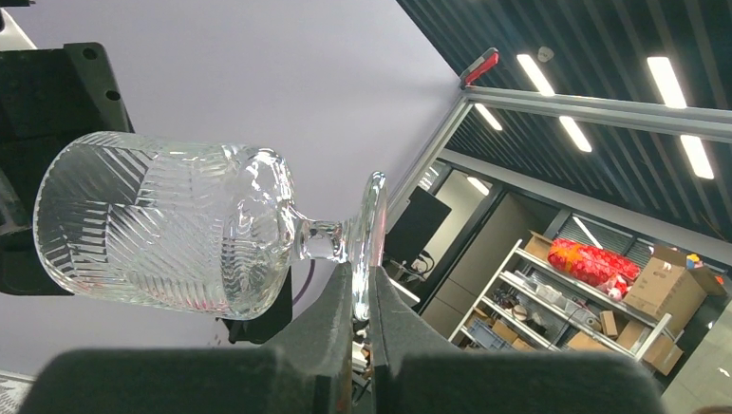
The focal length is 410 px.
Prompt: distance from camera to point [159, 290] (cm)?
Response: 13.6 centimeters

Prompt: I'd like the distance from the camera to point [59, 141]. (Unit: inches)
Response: 10.1 inches

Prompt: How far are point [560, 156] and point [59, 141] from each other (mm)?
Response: 4632 millimeters

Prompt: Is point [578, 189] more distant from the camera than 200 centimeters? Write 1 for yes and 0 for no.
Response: 1

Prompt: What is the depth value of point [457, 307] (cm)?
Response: 511.4 centimeters

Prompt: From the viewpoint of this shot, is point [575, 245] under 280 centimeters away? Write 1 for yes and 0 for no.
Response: 0

